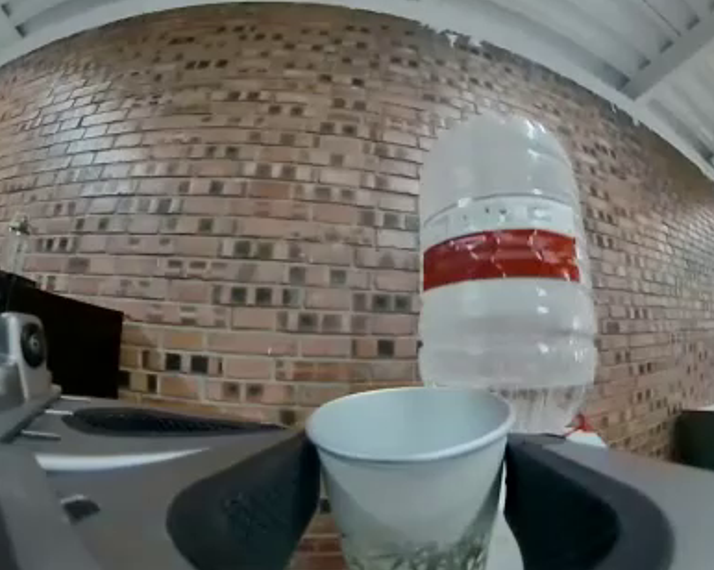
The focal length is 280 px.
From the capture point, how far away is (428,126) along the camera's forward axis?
2.808ft

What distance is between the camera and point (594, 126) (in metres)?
1.00

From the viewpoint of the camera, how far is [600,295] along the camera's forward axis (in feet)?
2.62

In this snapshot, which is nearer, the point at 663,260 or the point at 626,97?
the point at 663,260

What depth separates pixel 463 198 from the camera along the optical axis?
30.1 cm

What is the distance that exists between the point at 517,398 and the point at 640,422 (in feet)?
3.92

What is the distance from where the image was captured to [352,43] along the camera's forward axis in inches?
35.98

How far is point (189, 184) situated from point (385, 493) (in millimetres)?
902

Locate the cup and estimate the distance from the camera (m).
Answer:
[409,470], 0.060 m

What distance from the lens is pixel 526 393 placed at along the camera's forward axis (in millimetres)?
232

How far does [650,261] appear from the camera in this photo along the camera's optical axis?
87.1 cm

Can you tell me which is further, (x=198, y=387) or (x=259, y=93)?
(x=259, y=93)

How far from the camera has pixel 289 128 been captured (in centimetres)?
80.4

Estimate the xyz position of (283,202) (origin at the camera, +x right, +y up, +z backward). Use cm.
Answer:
(-20.2, 22.3, -75.3)

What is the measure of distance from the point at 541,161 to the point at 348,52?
1002 millimetres

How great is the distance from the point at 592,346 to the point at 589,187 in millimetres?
1094

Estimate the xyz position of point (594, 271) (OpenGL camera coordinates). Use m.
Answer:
(0.889, 0.061, -0.818)

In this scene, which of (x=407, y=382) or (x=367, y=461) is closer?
(x=367, y=461)
